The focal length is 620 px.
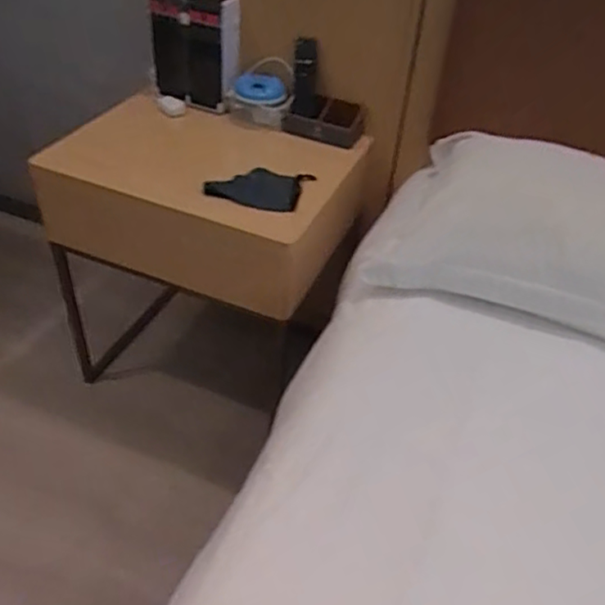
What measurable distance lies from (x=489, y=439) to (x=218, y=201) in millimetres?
625

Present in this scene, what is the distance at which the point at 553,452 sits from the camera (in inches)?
27.54

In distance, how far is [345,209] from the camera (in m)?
1.293

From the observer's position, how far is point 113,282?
159.2cm

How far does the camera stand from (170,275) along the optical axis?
3.939 feet

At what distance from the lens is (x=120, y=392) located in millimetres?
1565

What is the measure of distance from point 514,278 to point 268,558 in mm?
552

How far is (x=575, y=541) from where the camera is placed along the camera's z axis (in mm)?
669

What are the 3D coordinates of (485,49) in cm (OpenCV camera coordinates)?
(38.5, -53.4, 130.2)

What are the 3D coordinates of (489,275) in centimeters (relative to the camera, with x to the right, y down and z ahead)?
(28.8, -4.1, 94.4)

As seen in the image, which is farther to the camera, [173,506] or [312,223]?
[173,506]

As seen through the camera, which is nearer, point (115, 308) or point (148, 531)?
point (148, 531)

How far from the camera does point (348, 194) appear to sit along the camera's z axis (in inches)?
50.63

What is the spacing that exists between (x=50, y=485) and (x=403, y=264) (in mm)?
956

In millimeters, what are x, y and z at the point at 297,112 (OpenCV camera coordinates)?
(-10, -405, 1319)

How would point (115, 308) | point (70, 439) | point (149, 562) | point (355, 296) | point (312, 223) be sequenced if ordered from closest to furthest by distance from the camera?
point (355, 296)
point (312, 223)
point (149, 562)
point (70, 439)
point (115, 308)

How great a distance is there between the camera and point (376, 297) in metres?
0.971

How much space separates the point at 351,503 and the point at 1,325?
4.014ft

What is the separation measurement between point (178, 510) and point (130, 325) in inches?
20.45

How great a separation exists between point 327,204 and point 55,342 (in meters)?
0.856

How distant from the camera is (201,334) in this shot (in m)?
1.632

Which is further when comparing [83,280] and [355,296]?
[83,280]

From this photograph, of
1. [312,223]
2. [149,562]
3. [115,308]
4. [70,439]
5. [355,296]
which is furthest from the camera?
[115,308]
